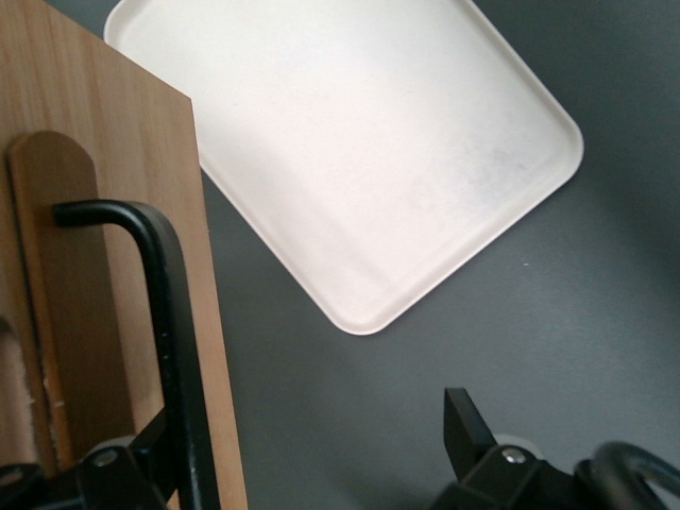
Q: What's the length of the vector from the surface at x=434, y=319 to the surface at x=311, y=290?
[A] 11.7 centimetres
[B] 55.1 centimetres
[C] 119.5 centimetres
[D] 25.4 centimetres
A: A
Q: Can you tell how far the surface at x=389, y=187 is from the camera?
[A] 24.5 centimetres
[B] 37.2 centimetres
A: B
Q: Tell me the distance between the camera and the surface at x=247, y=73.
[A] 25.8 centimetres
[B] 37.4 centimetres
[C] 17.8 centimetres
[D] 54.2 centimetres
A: B
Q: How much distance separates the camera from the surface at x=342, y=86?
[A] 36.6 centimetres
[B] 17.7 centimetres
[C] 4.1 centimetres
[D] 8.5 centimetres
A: A
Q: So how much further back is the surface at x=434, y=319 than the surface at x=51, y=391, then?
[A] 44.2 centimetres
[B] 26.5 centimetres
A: B
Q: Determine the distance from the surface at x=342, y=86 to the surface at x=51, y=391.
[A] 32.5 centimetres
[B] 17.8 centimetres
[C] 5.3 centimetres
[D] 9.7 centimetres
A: A
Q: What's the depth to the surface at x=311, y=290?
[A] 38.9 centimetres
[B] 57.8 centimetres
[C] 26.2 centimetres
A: A
